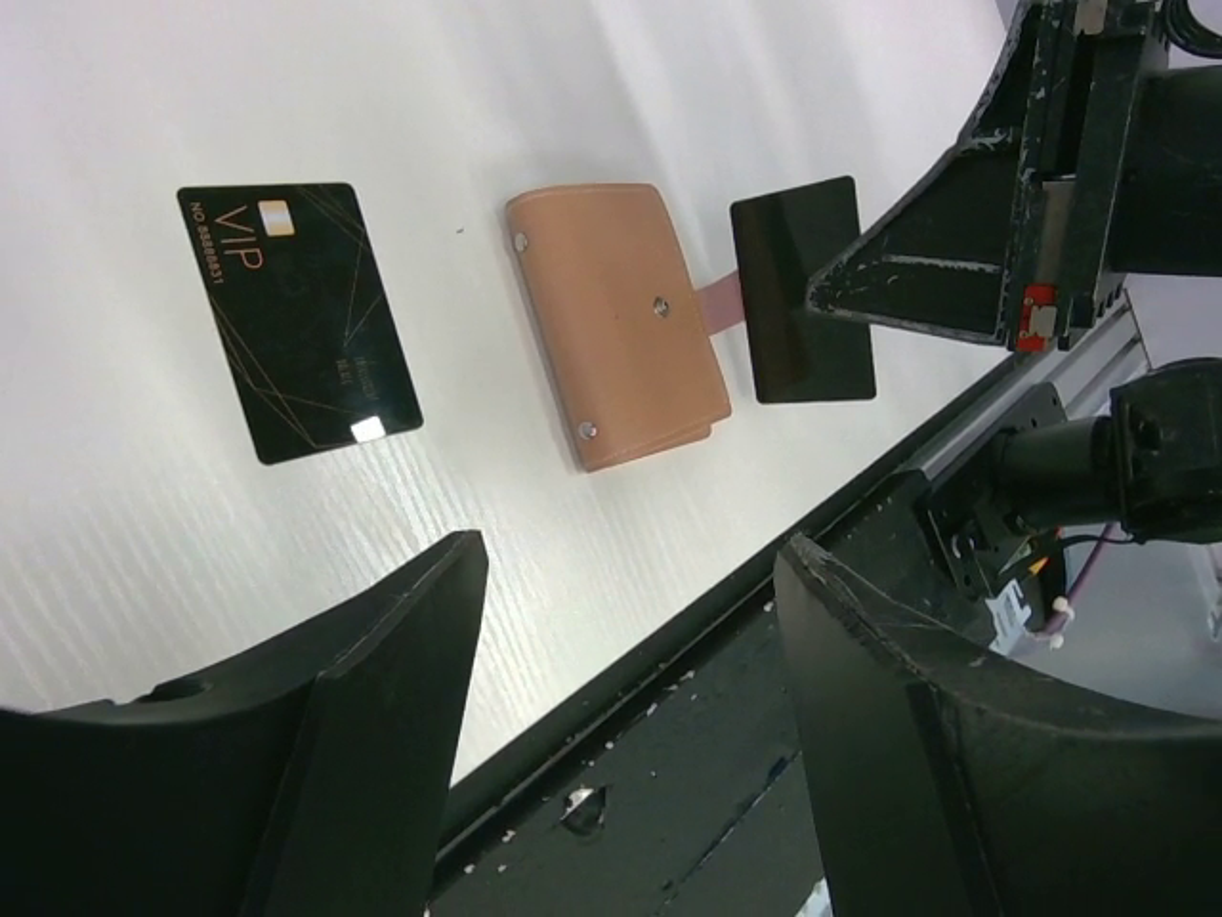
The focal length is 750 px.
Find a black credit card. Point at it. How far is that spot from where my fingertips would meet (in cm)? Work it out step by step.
Where the fingertips would meet: at (625, 556), depth ≈ 14.9 cm
Black credit card: at (294, 287), depth ≈ 23.2 cm
Forward = object depth - fingertip depth = 23.2 - 14.9 = 8.3 cm
Right of the fingertips ≈ -10.3 cm
Down from the fingertips ≈ -7.3 cm
Total distance = √(forward² + right² + down²) = √(8.3² + (-10.3)² + (-7.3)²) = 15.1 cm
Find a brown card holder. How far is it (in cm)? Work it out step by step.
Location: (604, 268)
Edges: (582, 185), (658, 449)
Size in pixels = √((658 - 582)² + (449 - 185)²) = 275 px
Actual size ≈ 10.5 cm
Depth = focal length × actual size / size in pixels = 750 × 10.5 / 275 = 28.6 cm
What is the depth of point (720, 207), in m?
0.355
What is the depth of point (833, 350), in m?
0.294
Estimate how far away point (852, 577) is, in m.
0.118
